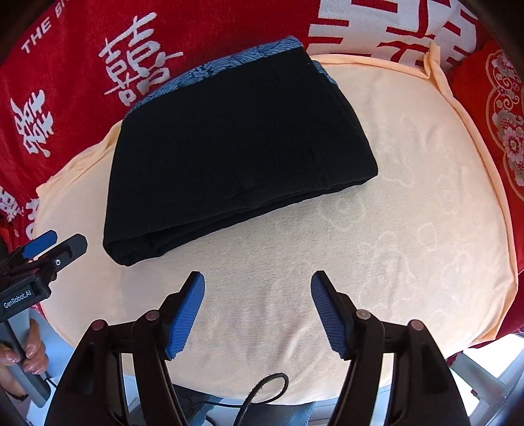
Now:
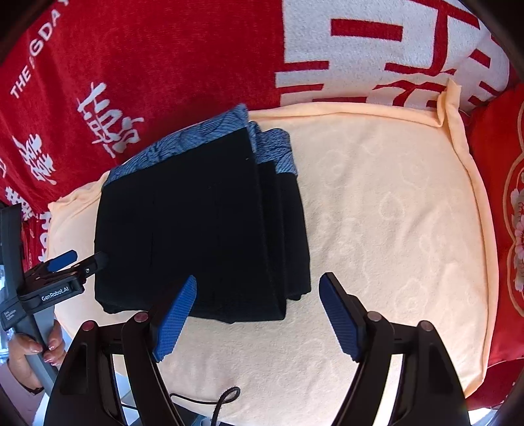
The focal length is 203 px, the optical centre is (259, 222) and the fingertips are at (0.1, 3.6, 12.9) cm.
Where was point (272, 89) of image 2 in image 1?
[305, 37]
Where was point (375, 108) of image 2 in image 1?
[379, 61]
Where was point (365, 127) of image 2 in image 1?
[374, 72]
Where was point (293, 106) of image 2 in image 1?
[317, 56]
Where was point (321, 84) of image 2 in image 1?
[341, 38]
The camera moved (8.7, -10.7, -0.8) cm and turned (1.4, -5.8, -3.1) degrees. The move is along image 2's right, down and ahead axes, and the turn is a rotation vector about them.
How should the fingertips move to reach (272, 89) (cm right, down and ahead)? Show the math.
Match in image 1: (305, 37)
Lens distortion: too large to triangulate
Depth ~ 20.5 cm
Right of the camera ~ 1.6 cm
Down from the camera ~ -16.1 cm
From the fingertips = (right, down, depth) - fingertips = (1.6, -16.1, 20.5) - (0.1, 3.6, 12.9) = (1.5, -19.7, 7.6) cm
Between the fingers? no
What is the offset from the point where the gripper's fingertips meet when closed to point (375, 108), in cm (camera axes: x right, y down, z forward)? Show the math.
Match in image 1: (379, 61)
Lens distortion: too large to triangulate
Depth ~ 19.3 cm
Right of the camera ~ 14.5 cm
Down from the camera ~ -14.4 cm
From the fingertips = (right, down, depth) - fingertips = (14.5, -14.4, 19.3) - (0.1, 3.6, 12.9) = (14.4, -18.0, 6.4) cm
Between the fingers? no
